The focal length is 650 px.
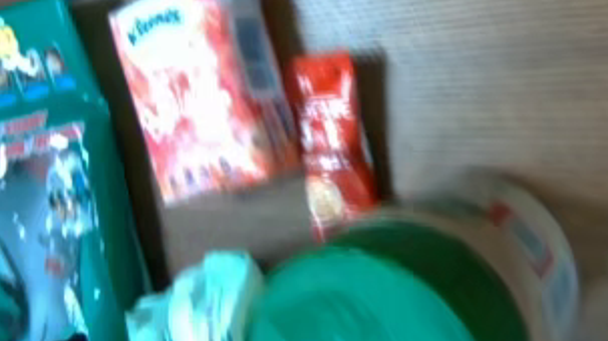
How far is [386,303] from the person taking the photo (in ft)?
0.457

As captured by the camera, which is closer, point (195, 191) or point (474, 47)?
point (474, 47)

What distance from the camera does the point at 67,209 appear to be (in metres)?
0.297

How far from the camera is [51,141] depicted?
295 mm

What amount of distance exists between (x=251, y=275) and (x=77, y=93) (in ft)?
0.371

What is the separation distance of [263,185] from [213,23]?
6.8 cm

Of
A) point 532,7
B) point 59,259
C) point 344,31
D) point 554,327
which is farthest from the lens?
point 59,259

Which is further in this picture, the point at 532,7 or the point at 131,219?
the point at 131,219

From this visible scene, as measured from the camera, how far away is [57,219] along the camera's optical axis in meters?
0.302

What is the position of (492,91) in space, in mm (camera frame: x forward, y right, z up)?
(201, 61, 25)

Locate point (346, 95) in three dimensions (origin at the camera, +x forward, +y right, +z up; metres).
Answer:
(0.217, 0.015, 0.025)

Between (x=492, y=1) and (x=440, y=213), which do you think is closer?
(x=440, y=213)

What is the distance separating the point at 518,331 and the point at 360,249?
4.0 cm

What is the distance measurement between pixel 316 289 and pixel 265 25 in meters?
0.126

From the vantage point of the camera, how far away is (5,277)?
337mm

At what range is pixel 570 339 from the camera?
202 mm

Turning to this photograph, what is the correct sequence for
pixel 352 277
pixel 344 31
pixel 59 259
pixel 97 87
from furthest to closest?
pixel 59 259
pixel 97 87
pixel 344 31
pixel 352 277

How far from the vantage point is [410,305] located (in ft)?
0.447

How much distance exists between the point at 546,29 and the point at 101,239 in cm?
20.0

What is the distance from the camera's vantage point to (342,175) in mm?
223

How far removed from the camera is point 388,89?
0.728 feet

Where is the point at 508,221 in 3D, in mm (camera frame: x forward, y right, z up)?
(169, 55, -14)

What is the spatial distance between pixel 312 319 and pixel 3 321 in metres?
0.253
